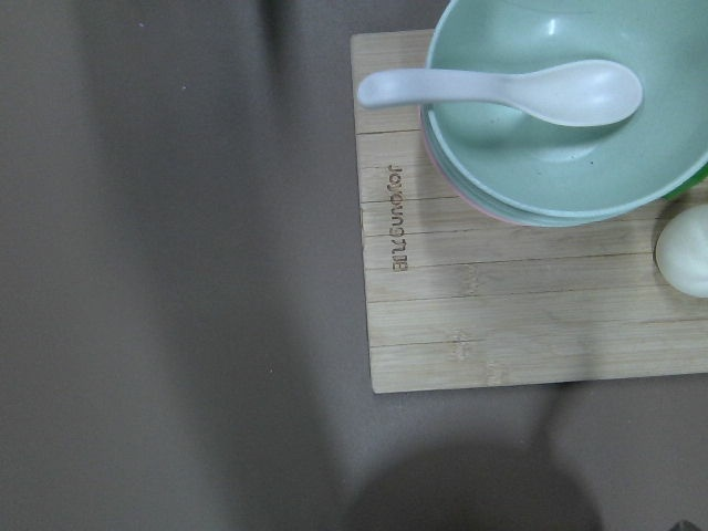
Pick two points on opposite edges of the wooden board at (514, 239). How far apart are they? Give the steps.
True span ~ 19.8 cm
Edges: (363, 248), (659, 231)
Apparent span = sqrt((659 - 363)**2 + (248 - 231)**2) = 296 px
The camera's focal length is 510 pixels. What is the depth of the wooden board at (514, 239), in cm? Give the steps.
Distance from the camera = focal length * true span / apparent span = 510 * 19.8 / 296 = 34.1 cm
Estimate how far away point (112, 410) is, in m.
0.370
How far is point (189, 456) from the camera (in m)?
0.373
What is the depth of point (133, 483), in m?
0.375
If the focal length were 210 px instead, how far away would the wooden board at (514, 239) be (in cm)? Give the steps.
Distance from the camera = focal length * true span / apparent span = 210 * 19.8 / 296 = 14.0 cm
